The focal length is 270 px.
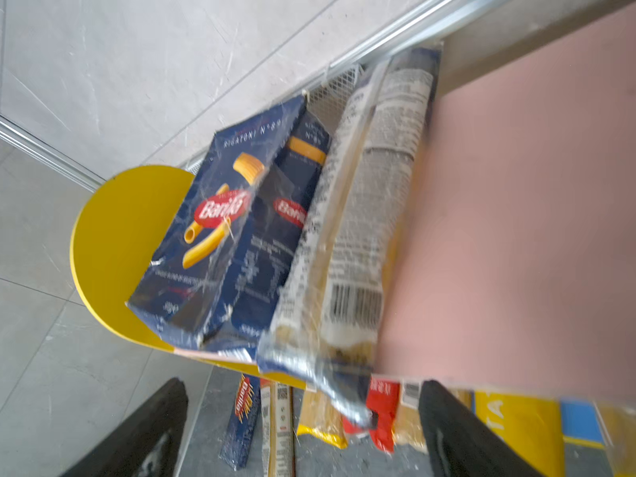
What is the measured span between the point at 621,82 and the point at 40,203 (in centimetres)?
98.4

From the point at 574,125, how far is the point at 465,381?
5.56 inches

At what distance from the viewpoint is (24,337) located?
23.11 inches

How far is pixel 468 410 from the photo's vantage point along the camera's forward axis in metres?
0.08

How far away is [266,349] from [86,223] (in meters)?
0.22

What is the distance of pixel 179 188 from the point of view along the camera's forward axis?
322 millimetres

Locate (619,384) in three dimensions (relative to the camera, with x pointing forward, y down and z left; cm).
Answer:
(10.1, 4.9, -10.8)

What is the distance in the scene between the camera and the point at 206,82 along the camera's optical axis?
0.40 meters

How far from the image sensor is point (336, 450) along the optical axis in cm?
53.2

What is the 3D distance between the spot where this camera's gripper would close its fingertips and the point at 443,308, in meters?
0.09

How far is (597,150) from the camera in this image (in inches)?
5.52

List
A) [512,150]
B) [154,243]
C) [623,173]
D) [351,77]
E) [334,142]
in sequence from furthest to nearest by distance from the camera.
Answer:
[351,77] → [154,243] → [334,142] → [512,150] → [623,173]

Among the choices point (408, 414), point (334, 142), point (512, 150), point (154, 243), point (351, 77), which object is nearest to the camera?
point (512, 150)

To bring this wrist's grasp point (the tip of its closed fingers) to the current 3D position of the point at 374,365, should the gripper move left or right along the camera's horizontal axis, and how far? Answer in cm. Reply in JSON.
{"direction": "right", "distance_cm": 3.6}

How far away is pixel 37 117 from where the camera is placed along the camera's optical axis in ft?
1.82

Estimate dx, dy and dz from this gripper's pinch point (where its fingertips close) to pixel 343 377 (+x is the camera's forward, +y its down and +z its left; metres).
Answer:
(0.042, 0.016, -0.018)

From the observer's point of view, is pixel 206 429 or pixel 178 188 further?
pixel 206 429

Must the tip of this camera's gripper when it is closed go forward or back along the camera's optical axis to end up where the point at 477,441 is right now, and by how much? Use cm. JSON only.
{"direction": "back", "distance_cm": 2.8}

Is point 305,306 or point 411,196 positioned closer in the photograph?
point 305,306

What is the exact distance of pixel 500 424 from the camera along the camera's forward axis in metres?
0.28

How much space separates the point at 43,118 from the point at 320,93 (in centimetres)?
64.0

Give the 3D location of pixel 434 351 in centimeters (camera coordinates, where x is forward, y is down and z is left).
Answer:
(13.7, 5.3, -5.8)

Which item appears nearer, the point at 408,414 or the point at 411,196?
the point at 411,196

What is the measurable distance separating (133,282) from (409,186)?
0.893ft

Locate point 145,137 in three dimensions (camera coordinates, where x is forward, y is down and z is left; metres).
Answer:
(0.534, -0.195, 0.356)

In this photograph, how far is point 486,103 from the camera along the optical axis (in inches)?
7.56

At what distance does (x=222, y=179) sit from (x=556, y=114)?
10.02 inches
